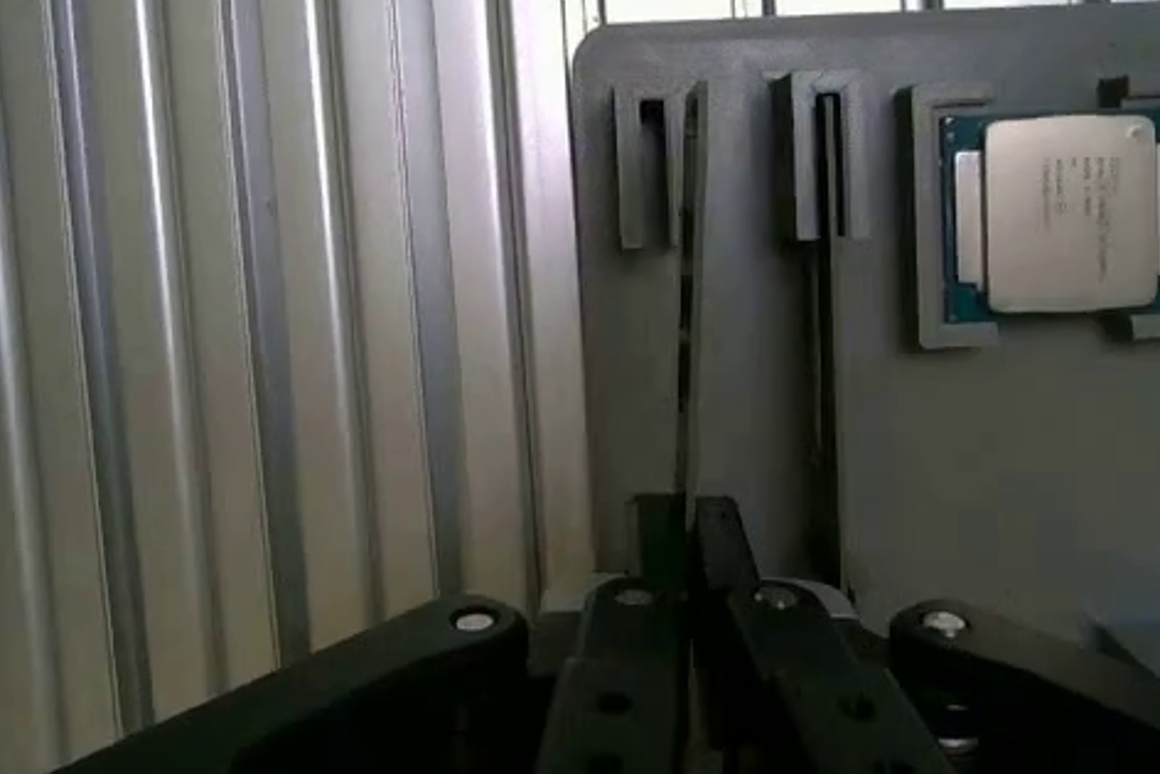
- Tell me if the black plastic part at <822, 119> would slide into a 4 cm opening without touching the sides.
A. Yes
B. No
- A. Yes
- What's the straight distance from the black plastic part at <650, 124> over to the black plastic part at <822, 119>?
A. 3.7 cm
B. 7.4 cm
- A. 3.7 cm
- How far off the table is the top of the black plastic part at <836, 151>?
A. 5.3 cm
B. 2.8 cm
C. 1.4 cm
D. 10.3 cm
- B. 2.8 cm
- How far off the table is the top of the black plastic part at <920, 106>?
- 1.8 cm
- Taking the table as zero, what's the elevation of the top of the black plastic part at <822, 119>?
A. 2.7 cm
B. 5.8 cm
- A. 2.7 cm
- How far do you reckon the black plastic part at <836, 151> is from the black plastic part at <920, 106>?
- 2.2 cm
